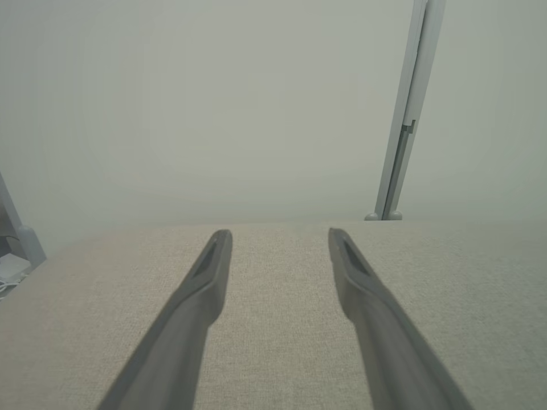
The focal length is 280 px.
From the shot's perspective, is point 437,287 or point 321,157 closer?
point 437,287

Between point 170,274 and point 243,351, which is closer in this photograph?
point 243,351

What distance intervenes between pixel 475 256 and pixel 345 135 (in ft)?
1.40

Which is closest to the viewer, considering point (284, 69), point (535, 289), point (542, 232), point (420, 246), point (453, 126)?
point (535, 289)

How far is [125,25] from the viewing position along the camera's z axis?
1.926ft

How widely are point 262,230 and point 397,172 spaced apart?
1.620 feet

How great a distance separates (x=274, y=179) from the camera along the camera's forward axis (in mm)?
748

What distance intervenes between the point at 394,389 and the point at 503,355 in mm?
285

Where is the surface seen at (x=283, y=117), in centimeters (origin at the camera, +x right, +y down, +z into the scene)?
(2.6, -21.4, 68.3)

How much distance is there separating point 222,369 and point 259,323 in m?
0.06

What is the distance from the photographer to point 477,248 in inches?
15.91

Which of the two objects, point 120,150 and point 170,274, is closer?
point 170,274

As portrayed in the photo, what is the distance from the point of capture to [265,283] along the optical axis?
33.9 centimetres

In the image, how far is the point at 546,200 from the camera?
81.8cm

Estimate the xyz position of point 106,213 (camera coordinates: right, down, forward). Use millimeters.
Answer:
(-448, 22, 759)

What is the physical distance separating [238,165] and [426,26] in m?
0.55

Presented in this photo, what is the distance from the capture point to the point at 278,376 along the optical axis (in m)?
0.23

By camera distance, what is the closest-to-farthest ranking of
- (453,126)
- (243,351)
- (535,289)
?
(243,351), (535,289), (453,126)

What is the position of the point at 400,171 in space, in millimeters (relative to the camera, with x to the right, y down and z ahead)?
(358, -94, 767)

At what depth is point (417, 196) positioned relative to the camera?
0.81 meters

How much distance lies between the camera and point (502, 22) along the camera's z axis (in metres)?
0.62

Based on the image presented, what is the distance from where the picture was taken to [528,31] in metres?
0.63

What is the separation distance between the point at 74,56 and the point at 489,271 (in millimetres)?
856
